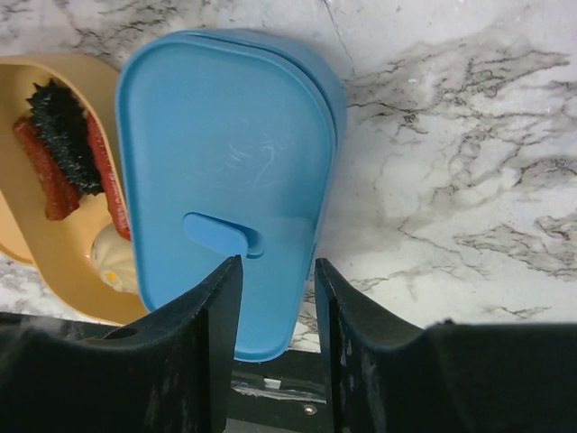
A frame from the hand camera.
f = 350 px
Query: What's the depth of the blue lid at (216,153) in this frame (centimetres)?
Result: 16.4
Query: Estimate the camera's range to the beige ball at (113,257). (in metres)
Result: 0.243
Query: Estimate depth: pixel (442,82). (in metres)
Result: 0.167
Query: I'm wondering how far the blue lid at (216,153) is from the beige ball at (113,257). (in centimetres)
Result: 13.2
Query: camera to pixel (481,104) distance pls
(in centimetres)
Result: 16.7
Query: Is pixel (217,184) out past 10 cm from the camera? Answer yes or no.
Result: yes
